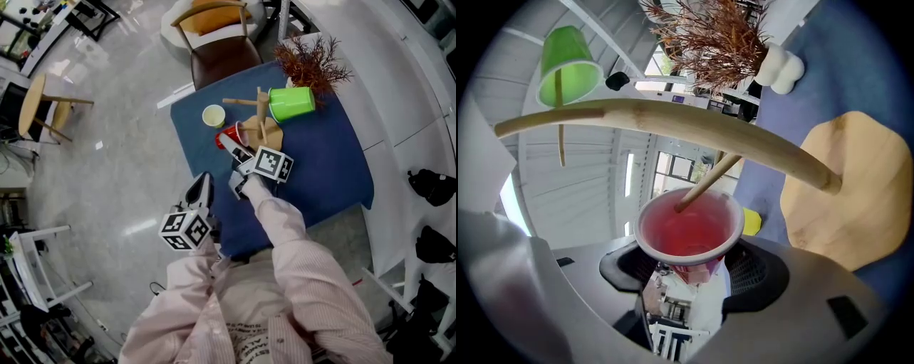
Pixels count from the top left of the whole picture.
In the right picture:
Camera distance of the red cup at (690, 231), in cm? 10.0 centimeters.
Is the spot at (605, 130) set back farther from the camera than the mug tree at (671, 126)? Yes.
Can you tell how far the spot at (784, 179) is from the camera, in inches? 5.7 inches.
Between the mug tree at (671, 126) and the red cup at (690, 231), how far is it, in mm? 92 millimeters.
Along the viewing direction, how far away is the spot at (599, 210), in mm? 2181 millimeters.
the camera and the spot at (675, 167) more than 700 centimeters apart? No.
